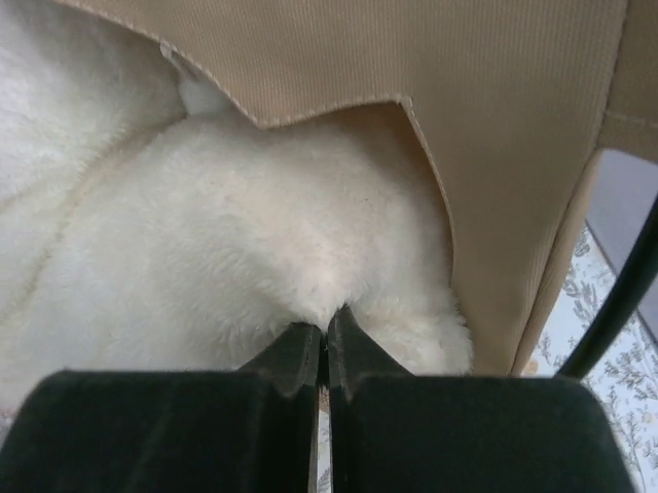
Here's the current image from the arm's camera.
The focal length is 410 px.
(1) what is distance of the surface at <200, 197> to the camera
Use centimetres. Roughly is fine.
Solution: I'd estimate 13cm.
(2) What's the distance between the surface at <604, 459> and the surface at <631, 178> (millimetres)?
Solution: Somewhere around 450mm.
